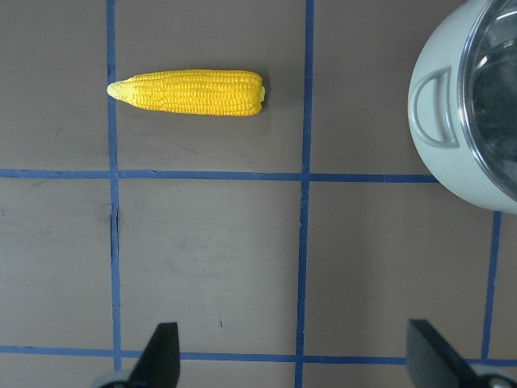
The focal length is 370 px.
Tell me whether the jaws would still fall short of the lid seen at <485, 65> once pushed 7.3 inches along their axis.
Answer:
yes
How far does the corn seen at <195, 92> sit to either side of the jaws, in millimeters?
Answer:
Roughly 86 millimeters left for the corn seen at <195, 92>.
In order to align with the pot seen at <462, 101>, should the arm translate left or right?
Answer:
Right for the pot seen at <462, 101>.
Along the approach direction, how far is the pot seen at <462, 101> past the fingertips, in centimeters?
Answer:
I'd say 17.2 centimeters.
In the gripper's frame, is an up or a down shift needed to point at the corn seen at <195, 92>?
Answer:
In the gripper frame, pointing straight at the corn seen at <195, 92> requires the gripper to move up.
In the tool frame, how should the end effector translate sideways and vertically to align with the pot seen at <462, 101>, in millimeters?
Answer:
To line the gripper up with the pot seen at <462, 101> in its own frame, it should move 161 millimeters right and 121 millimeters up.
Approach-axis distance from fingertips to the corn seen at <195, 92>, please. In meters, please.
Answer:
0.271 meters more.
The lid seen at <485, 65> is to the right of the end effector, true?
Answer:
yes
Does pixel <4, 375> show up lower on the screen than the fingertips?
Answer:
Yes.
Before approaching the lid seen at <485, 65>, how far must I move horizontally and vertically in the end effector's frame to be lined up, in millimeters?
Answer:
To line the gripper up with the lid seen at <485, 65> in its own frame, it should move 232 millimeters right and 172 millimeters up.
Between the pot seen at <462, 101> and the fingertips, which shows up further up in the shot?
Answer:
The pot seen at <462, 101> is further up in the shot.
